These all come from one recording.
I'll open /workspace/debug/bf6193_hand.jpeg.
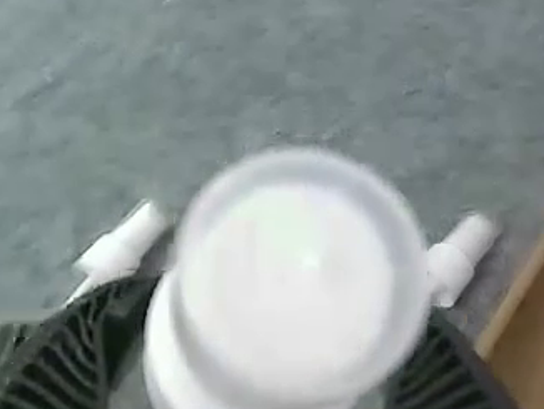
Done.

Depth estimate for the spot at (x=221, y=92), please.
It's about 18.9 inches away.

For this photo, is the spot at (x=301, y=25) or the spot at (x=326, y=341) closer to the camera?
The spot at (x=326, y=341) is the nearer one.

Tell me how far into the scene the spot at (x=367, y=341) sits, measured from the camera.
The spot at (x=367, y=341) sits about 3.3 inches away.

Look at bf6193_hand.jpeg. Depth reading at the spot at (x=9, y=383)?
Maybe 3.9 inches.

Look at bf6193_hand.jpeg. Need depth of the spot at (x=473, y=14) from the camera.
19.9 inches or so.

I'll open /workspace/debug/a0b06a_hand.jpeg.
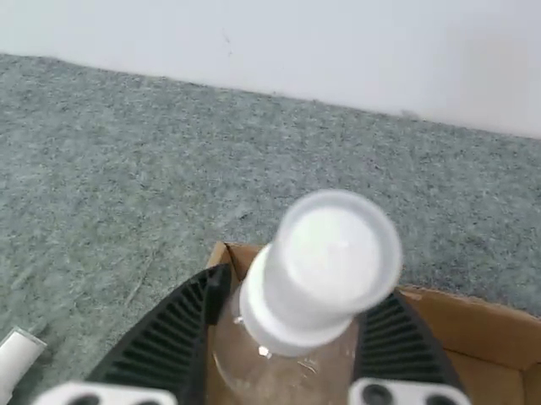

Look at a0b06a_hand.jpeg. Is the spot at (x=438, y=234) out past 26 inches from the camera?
no

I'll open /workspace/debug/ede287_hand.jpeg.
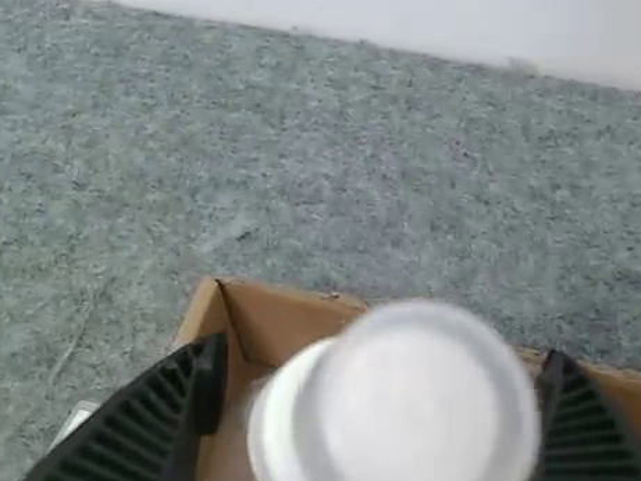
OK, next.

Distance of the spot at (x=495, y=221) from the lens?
Its depth is about 14.1 inches.

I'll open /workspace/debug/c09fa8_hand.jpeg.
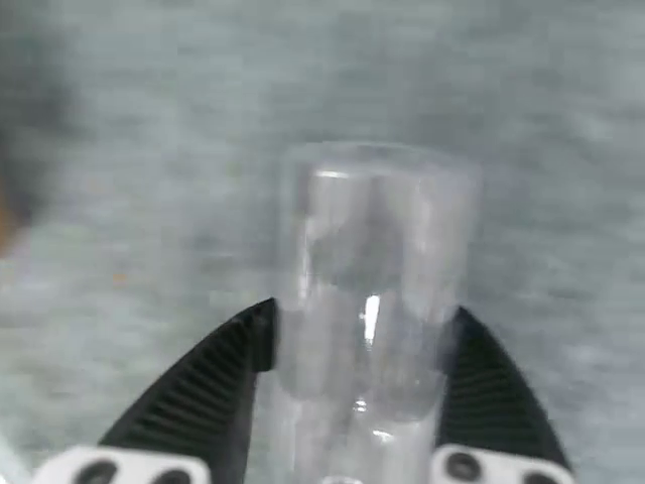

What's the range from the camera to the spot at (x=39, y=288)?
The camera is 5.3 inches from the spot at (x=39, y=288).

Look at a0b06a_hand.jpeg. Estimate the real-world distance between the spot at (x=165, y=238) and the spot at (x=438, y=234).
10.0 inches or so.

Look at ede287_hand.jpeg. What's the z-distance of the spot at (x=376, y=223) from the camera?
I'd say 14.0 inches.

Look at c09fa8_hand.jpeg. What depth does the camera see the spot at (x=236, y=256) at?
It's 5.1 inches away.

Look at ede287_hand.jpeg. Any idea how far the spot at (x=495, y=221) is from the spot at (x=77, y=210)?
About 9.4 inches, straight-line.

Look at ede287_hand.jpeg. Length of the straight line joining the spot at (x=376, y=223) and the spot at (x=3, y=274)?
It's about 8.1 inches.

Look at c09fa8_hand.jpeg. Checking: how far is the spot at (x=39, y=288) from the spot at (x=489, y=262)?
Close to 5.2 inches.

